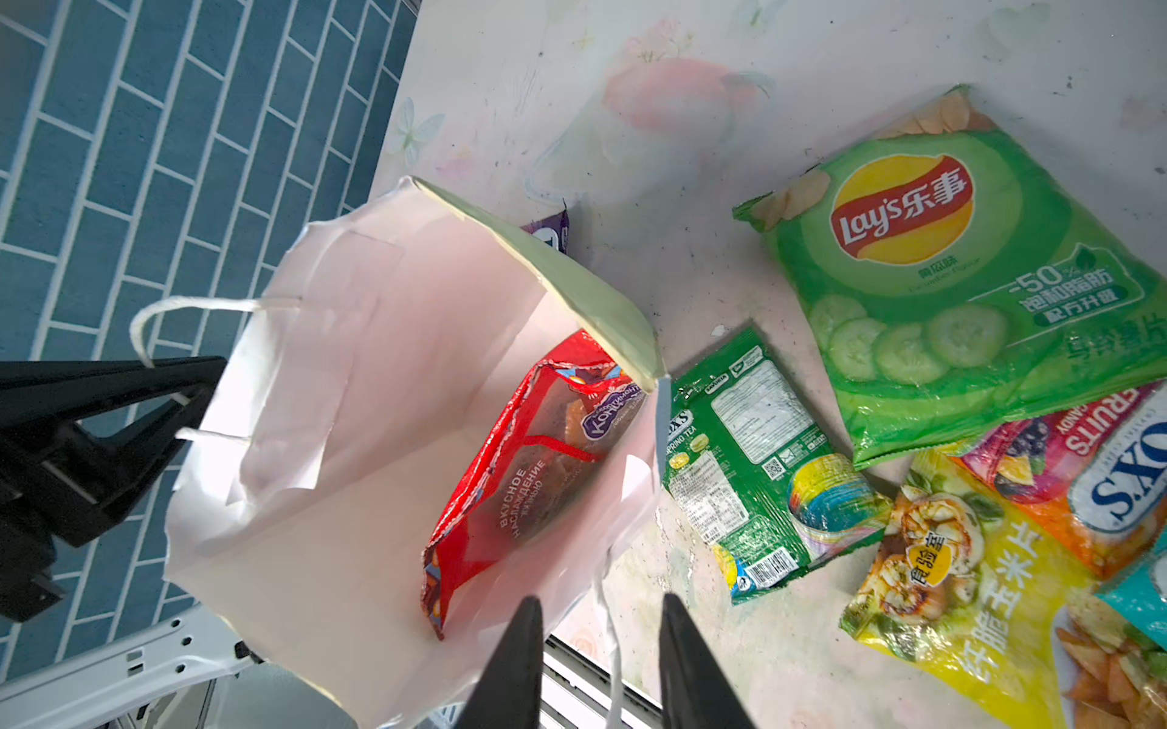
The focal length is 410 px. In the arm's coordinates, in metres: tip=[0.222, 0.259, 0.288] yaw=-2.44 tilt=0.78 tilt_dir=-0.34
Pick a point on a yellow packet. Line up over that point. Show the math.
Yellow packet: pixel (971, 605)
Spot straight below the gripper: (739, 509)
Error right in the image: about 0.132 m
Error up in the image: about -0.046 m
Image right, in the arm's axes = (cos(yaw), sin(yaw)) = (cos(-2.44), sin(-2.44)) = (-0.764, -0.645)
Image up, in the arm's axes = (-sin(yaw), cos(yaw)) = (0.645, -0.764)
Move = error right * image right + error up * image up = 0.132 * (-0.764, -0.645) + (-0.046) * (0.645, -0.764) = (-0.131, -0.050) m
Target = tip + move = (0.222, 0.259) + (-0.131, -0.050) = (0.091, 0.209) m
Length of the move = sqrt((-0.131)^2 + (-0.050)^2) = 0.140 m
Lined up to begin with (within 0.02 m)? 0.140 >= 0.02, so no
